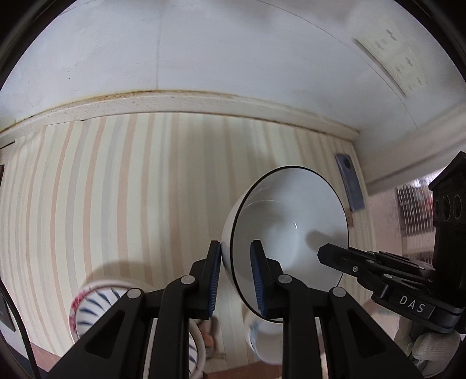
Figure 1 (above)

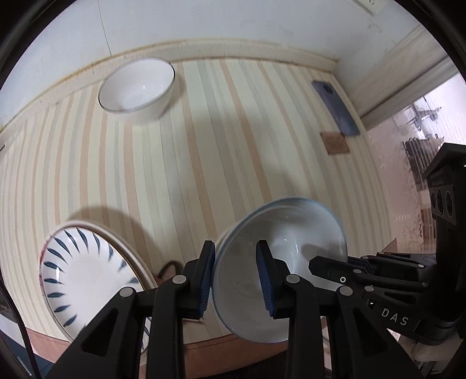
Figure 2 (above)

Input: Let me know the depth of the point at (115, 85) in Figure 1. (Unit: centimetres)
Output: 19.7 cm
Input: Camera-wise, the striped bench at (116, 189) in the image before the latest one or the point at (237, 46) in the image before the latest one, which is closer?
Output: the point at (237, 46) in the image before the latest one
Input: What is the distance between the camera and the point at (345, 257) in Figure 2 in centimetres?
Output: 12.9 cm
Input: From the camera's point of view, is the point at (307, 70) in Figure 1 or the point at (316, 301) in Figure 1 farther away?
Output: the point at (307, 70) in Figure 1
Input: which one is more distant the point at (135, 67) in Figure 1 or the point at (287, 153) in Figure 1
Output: the point at (287, 153) in Figure 1
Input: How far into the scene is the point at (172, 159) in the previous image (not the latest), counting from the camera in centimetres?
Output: 26.2 cm
